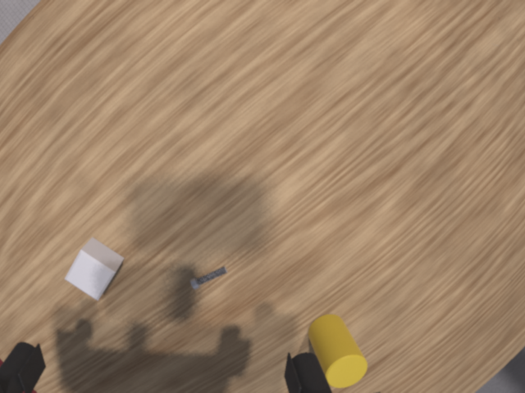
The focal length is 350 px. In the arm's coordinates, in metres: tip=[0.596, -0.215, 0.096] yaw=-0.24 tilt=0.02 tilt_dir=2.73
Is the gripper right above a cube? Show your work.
Cube: at (93, 268)
Spot straight below the gripper: (183, 250)
Error right in the image ≈ -0.052 m
Error up in the image ≈ -0.002 m
Image right, in the arm's axes = (cos(yaw), sin(yaw)) = (cos(-0.24), sin(-0.24)) = (0.971, -0.238)
Image up, in the arm's axes = (-sin(yaw), cos(yaw)) = (0.238, 0.971)
Move = error right × image right + error up × image up = -0.052 × (0.971, -0.238) + (-0.002) × (0.238, 0.971) = (-0.051, 0.010) m
Target = tip + move = (0.596, -0.215) + (-0.051, 0.010) = (0.545, -0.205) m
Distance to move = √((-0.051)² + 0.010²) = 0.052 m
Lined up (within 0.02 m)? 0.052 ≥ 0.02, so no
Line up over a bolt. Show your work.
Bolt: at (207, 277)
Spot straight below the gripper: (183, 250)
Error right in the image ≈ 0.015 m
Error up in the image ≈ -0.016 m
Image right, in the arm's axes = (cos(yaw), sin(yaw)) = (cos(-0.24), sin(-0.24)) = (0.971, -0.238)
Image up, in the arm's axes = (-sin(yaw), cos(yaw)) = (0.238, 0.971)
Move = error right × image right + error up × image up = 0.015 × (0.971, -0.238) + (-0.016) × (0.238, 0.971) = (0.011, -0.019) m
Target = tip + move = (0.596, -0.215) + (0.011, -0.019) = (0.607, -0.234) m
Distance to move = √(0.011² + (-0.019)²) = 0.022 m
Lined up already (within 0.02 m)? 0.022 ≥ 0.02, so no
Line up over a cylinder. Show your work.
Cylinder: at (337, 351)
Spot straight below the gripper: (183, 250)
Error right in the image ≈ 0.095 m
Error up in the image ≈ -0.050 m
Image right, in the arm's axes = (cos(yaw), sin(yaw)) = (cos(-0.24), sin(-0.24)) = (0.971, -0.238)
Image up, in the arm's axes = (-sin(yaw), cos(yaw)) = (0.238, 0.971)
Move = error right × image right + error up × image up = 0.095 × (0.971, -0.238) + (-0.050) × (0.238, 0.971) = (0.080, -0.071) m
Target = tip + move = (0.596, -0.215) + (0.080, -0.071) = (0.676, -0.286) m
Distance to move = √(0.080² + (-0.071)²) = 0.107 m
Lined up already (within 0.02 m)? 0.107 ≥ 0.02, so no
